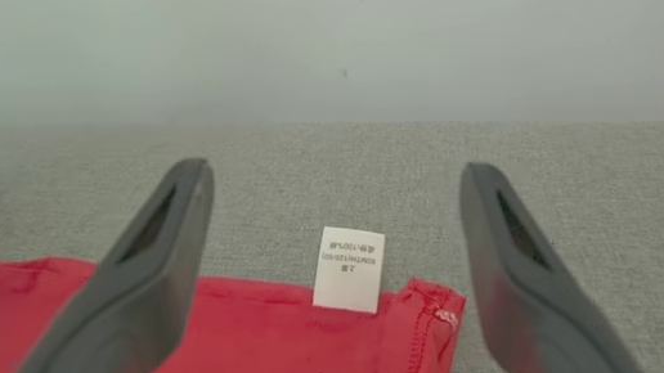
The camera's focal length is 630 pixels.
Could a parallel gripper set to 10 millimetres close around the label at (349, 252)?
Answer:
No
